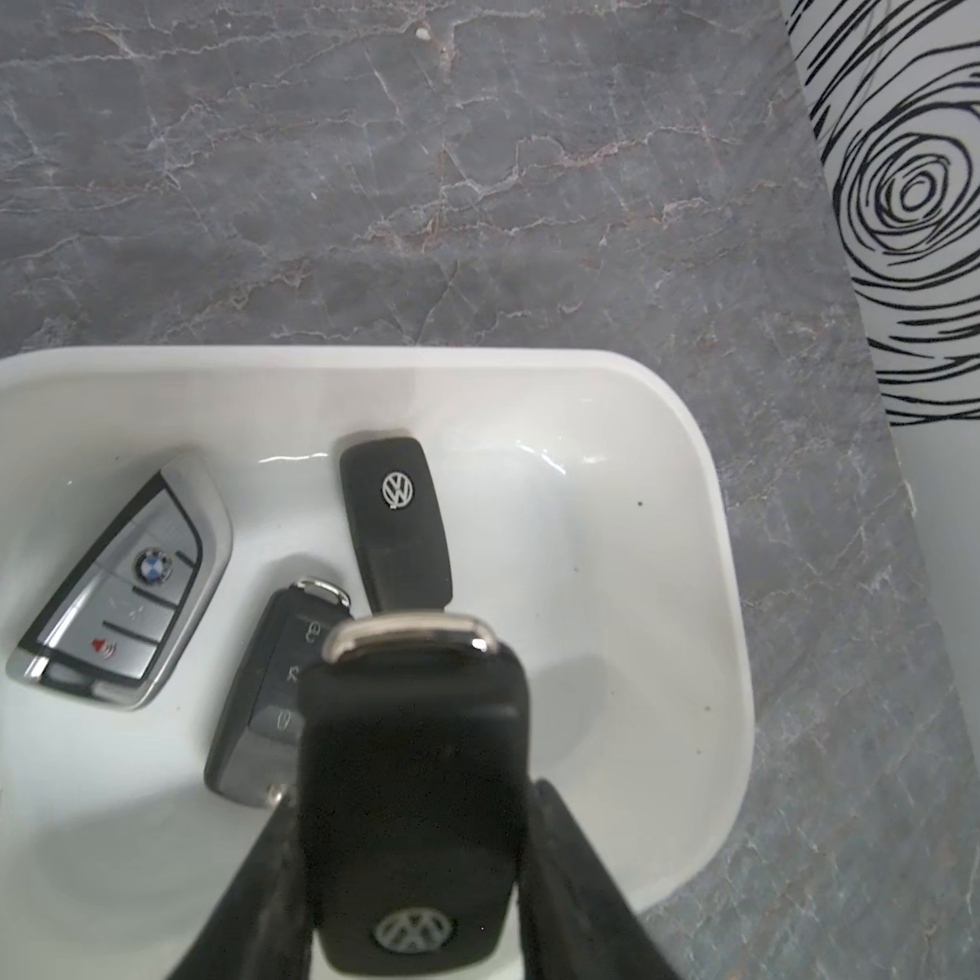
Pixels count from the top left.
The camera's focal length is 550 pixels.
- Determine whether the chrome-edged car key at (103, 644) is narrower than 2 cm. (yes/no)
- no
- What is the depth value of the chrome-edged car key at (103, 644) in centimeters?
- 16.3 cm
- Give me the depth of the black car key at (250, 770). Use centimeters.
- 17.1 cm
